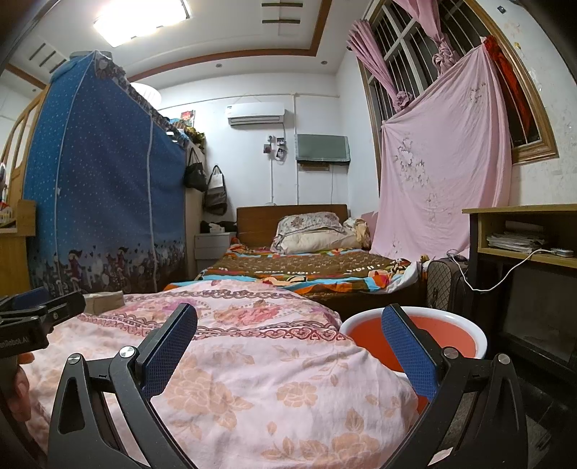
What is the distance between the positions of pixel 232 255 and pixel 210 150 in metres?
1.630

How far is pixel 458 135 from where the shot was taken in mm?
873

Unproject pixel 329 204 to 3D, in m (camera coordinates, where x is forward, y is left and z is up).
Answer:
(2.826, -0.555, 0.468)

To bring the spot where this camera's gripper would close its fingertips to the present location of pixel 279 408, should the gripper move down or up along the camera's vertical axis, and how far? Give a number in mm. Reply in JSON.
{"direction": "down", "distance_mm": 100}

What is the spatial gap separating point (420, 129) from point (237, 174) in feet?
7.349

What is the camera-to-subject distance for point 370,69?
1574 mm

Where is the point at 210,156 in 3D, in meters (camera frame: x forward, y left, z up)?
(2.762, 1.042, 1.160)

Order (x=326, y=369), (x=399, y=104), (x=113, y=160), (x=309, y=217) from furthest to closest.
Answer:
(x=309, y=217) > (x=399, y=104) > (x=113, y=160) > (x=326, y=369)

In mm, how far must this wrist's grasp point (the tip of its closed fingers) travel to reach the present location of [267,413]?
103

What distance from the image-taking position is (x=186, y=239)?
2114mm

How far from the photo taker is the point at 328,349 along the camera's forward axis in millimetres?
226

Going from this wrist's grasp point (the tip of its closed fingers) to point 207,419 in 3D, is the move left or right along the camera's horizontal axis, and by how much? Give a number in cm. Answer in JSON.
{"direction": "left", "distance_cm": 6.3}

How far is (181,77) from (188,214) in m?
2.414

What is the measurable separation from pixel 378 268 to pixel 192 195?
2.024m

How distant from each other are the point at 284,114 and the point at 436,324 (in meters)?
2.958

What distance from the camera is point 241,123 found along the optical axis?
8.913 feet

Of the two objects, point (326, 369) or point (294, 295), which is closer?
point (326, 369)

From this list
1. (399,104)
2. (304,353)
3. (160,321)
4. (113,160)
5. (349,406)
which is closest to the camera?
(349,406)

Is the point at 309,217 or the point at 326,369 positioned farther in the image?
the point at 309,217

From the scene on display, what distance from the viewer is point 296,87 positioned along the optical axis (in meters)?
2.770

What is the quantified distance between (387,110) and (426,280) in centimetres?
167.2

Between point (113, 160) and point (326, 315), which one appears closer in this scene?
point (326, 315)

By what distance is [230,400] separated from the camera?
14.9 centimetres

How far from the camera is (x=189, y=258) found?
2.125 m

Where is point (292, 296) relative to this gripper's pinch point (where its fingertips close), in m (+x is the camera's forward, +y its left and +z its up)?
(0.311, -0.012, -0.076)

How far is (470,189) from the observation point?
850 mm

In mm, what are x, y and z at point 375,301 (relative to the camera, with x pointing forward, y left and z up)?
(817, -356, -241)
